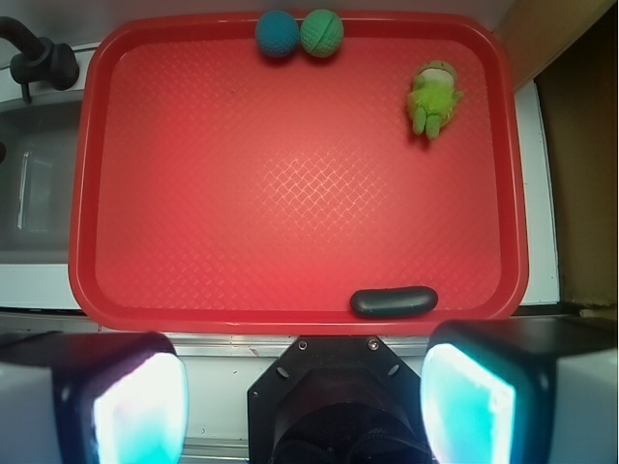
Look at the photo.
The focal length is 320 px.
The segment joining the blue ball @ x=277, y=33 and the green ball @ x=321, y=33 has a length of 41 millimeters.
The segment joining pixel x=411, y=173 and pixel x=221, y=401 has a length of 273 millimeters.
The segment joining pixel x=299, y=271 and pixel x=488, y=130 has a length of 228 millimeters.
The segment joining pixel x=374, y=286 and pixel x=297, y=217 has a length of 94 millimeters.
Seen from the camera, the blue ball @ x=277, y=33 lies at a depth of 287 millimeters.
